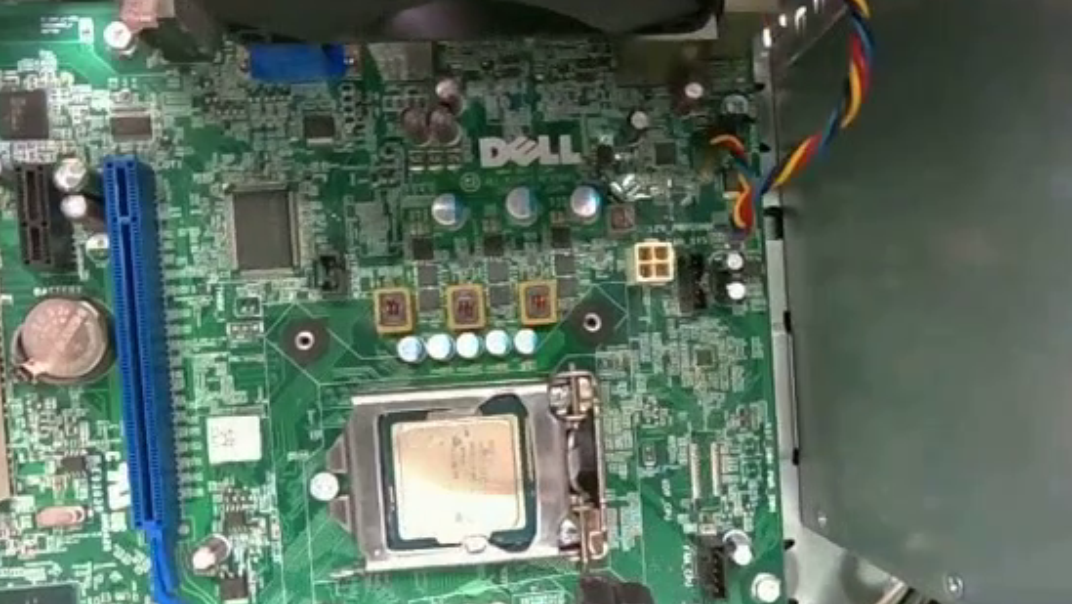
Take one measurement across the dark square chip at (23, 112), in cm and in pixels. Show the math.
Physical size ~ 1.2 cm
Endpoints: (23, 90), (23, 139)
Size in the image = 139 - 90 = 49 px
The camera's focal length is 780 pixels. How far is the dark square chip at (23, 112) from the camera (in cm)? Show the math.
Depth = focal length * physical size / size in the image = 780 * 1.2 / 49 = 19.1 cm
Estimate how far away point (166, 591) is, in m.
0.184
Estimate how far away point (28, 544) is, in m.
0.194
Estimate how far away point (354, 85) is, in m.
0.201
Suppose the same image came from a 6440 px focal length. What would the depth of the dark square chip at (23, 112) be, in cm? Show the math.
Depth = focal length * physical size / size in the image = 6440 * 1.2 / 49 = 157.7 cm
